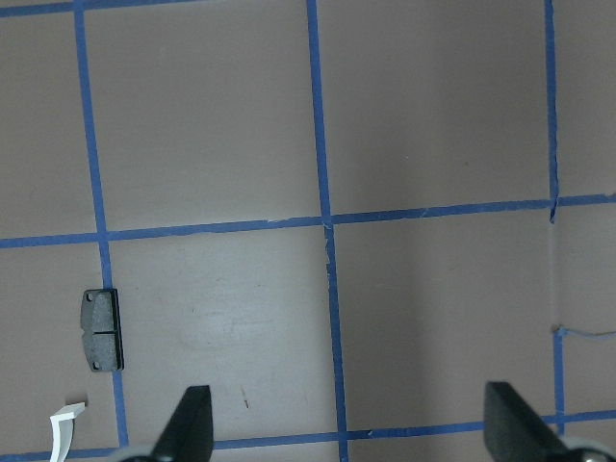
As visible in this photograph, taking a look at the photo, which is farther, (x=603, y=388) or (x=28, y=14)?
(x=603, y=388)

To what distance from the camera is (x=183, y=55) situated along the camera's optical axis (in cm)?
46.2

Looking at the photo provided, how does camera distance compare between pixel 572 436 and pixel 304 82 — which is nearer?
pixel 304 82

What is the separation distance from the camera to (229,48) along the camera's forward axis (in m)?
0.461

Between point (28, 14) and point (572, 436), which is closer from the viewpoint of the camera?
point (28, 14)

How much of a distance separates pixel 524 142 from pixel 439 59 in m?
0.125

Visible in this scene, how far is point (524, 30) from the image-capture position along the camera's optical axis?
1.512ft

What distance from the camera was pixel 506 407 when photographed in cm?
12.9

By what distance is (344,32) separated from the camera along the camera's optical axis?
0.460m

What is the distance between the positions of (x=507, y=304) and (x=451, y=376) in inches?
3.90

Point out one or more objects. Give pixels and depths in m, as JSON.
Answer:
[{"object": "black block", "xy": [100, 330], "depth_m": 0.472}]

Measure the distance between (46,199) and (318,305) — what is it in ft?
1.014

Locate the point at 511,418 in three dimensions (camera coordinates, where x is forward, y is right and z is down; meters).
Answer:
(0.125, 0.056, 0.052)

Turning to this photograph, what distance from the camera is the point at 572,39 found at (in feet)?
1.515

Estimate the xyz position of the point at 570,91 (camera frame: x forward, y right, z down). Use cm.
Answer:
(46.6, 27.2, -14.7)

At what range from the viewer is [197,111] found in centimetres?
46.6

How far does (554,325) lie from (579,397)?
0.088m

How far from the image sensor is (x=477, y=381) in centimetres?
48.8
